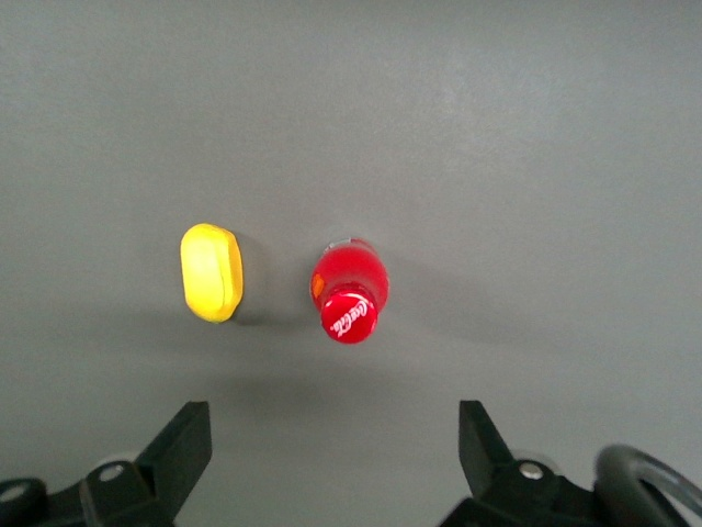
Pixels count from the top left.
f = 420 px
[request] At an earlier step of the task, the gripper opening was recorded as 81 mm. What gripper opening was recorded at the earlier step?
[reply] 81 mm
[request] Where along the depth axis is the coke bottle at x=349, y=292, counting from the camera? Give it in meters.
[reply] 0.193 m
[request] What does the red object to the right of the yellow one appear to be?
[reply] It appears to be a small bottle with a cap, seen from above.
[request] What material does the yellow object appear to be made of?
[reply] Apparently smooth plastic
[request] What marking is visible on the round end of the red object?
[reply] White cursive lettering
